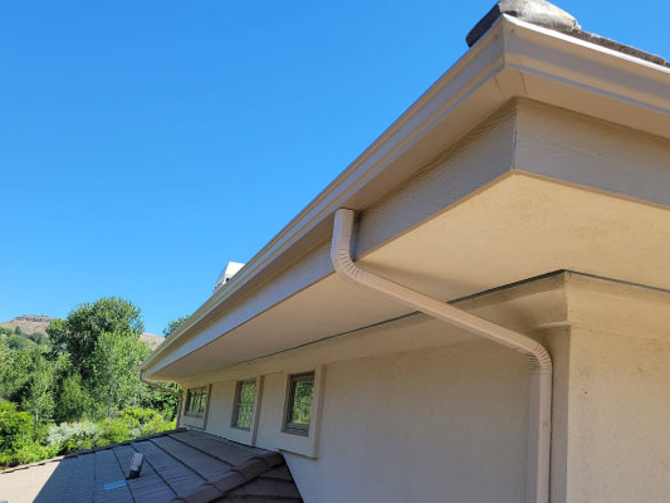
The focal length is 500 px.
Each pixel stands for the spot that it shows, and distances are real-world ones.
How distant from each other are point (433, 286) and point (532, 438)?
2.41ft

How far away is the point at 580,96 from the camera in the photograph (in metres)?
1.16

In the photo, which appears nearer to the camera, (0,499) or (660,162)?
(660,162)

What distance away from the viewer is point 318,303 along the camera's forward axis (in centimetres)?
289

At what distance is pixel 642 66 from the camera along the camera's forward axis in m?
1.16

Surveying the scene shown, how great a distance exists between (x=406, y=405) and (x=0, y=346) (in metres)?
36.3

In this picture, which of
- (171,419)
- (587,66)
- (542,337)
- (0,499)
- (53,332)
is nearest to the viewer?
(587,66)

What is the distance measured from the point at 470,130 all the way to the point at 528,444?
1.43m

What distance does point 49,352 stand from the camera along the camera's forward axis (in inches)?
1581

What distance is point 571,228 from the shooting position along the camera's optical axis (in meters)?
1.44

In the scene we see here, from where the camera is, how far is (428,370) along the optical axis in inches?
121

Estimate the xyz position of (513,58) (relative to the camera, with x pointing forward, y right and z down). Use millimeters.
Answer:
(1099, 390, -421)

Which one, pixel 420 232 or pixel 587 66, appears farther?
pixel 420 232

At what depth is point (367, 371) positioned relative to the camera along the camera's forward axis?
12.6 ft

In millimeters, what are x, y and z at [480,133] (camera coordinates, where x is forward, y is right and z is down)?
(1308, 379, -306)

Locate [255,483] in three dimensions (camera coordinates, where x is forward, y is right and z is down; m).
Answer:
(4.60, -0.73, 2.14)

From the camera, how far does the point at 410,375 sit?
3241mm

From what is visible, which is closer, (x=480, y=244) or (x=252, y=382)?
(x=480, y=244)

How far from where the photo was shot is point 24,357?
31.4 metres

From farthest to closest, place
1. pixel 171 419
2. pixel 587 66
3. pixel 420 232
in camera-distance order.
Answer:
pixel 171 419, pixel 420 232, pixel 587 66

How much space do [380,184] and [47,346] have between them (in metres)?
47.0

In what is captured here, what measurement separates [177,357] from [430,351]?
5456 millimetres

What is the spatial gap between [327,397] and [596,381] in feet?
9.20
